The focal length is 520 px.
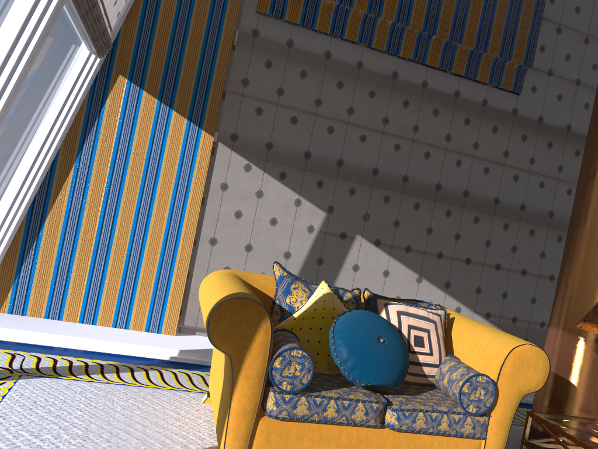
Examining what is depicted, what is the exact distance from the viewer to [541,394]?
355 centimetres

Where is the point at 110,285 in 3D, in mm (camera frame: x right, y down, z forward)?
(-1609, 442, 4166)

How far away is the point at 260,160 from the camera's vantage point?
4.47m

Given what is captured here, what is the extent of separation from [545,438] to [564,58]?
12.5 ft

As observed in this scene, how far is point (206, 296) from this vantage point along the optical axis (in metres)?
2.72

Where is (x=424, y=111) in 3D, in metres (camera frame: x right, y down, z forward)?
(1.08, -1.11, 4.86)

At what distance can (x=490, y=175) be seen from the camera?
5.08 meters

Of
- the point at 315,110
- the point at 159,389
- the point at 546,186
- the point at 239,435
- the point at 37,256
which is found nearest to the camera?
the point at 239,435

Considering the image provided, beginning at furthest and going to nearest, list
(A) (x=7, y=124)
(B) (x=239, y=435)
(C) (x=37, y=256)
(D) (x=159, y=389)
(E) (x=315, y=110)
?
(A) (x=7, y=124) > (E) (x=315, y=110) > (C) (x=37, y=256) > (D) (x=159, y=389) > (B) (x=239, y=435)

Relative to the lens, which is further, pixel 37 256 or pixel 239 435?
pixel 37 256

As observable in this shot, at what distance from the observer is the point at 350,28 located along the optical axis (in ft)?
14.9

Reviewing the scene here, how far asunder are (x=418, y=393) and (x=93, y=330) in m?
2.55

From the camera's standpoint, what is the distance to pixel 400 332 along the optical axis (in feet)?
9.54

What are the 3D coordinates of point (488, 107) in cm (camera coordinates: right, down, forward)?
(173, -119, 504)

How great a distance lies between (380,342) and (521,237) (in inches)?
124

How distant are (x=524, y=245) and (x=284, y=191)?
254cm

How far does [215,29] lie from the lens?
4.27m

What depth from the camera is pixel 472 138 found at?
5010 mm

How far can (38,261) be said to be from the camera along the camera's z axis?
402cm

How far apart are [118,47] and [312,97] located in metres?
1.62

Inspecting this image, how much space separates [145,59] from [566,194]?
4255 mm

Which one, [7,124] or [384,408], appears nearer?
[384,408]

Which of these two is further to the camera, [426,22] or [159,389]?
[426,22]
